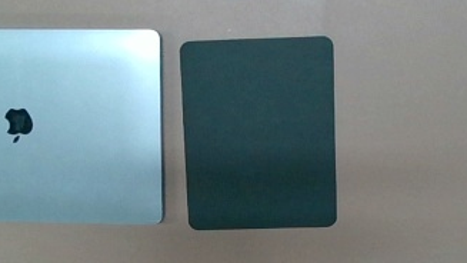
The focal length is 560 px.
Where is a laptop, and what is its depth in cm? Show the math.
Pixel: (19, 125)
Endpoints: (22, 30), (22, 220)
Apparent size = 220 - 30 = 190 px
Real size ≈ 20.9 cm
Distance = focal length · real size / apparent size = 560 · 20.9 / 190 = 61.6 cm
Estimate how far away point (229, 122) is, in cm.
59.7
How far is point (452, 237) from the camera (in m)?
0.607
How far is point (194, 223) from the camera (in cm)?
61.2
